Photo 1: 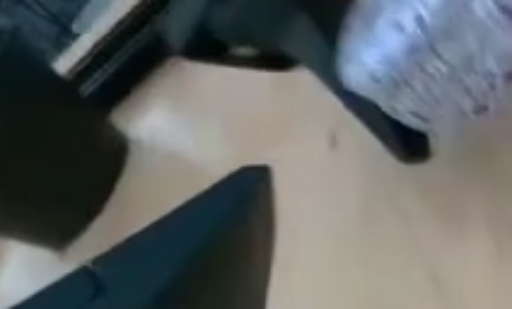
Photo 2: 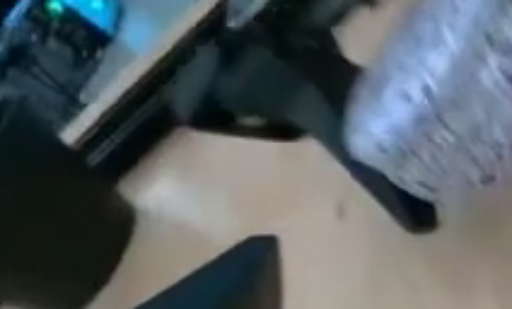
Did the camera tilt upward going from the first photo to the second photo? yes
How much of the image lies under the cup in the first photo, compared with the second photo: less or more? more
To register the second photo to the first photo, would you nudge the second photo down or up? up
